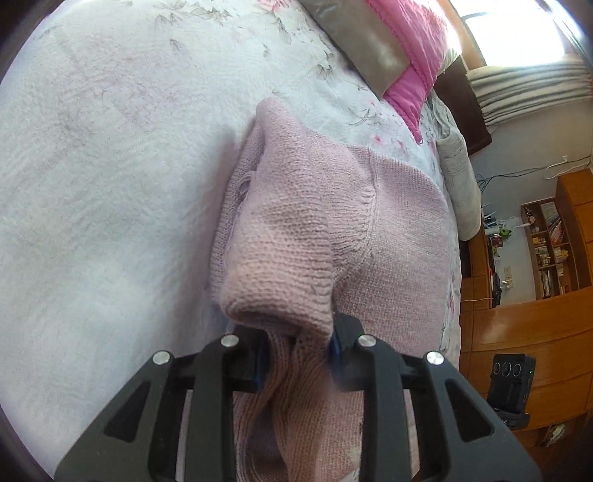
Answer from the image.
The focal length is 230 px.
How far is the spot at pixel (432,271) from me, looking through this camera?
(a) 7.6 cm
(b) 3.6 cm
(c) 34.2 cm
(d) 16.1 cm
(d)
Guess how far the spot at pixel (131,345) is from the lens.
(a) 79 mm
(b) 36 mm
(a)
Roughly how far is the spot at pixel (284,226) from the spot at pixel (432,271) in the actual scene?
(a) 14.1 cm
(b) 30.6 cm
(a)
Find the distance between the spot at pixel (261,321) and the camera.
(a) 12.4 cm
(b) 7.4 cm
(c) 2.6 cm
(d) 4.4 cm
(b)
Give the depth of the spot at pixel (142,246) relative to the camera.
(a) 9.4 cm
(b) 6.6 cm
(a)
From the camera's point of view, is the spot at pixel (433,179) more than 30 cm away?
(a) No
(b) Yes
(b)
